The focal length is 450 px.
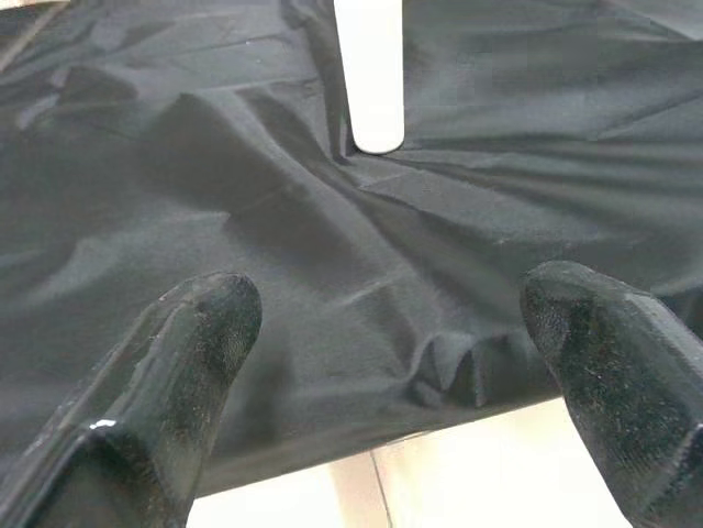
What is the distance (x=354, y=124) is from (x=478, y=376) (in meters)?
0.117

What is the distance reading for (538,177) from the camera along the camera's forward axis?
176 mm

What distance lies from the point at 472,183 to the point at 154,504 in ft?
0.500

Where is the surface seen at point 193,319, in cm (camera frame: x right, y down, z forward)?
(-2.7, 0.9, 7.3)

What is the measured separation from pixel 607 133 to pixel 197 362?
7.54 inches

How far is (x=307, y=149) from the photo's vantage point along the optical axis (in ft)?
0.650

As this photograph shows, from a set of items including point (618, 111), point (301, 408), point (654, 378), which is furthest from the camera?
point (618, 111)

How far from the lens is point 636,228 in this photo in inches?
6.36

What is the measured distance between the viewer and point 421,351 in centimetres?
14.7

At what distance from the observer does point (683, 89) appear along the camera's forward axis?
8.18 inches

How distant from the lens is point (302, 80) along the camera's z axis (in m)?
0.236

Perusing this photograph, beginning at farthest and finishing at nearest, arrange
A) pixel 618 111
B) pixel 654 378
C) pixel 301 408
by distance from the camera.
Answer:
pixel 618 111 → pixel 301 408 → pixel 654 378

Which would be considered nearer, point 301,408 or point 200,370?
point 200,370

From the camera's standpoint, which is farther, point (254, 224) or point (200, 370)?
point (254, 224)

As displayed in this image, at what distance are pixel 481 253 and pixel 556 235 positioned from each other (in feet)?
0.096

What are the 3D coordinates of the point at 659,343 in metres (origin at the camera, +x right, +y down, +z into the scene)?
(0.044, 0.012, 0.065)

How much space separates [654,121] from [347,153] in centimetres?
13.4

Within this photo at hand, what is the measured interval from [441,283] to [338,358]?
0.044 m

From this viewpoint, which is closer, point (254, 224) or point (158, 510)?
point (158, 510)

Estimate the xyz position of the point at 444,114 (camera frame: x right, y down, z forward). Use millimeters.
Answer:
(41, -69, 207)

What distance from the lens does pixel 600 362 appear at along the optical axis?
0.247 feet

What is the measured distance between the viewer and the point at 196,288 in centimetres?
8.1

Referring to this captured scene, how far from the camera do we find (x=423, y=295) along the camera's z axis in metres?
0.155
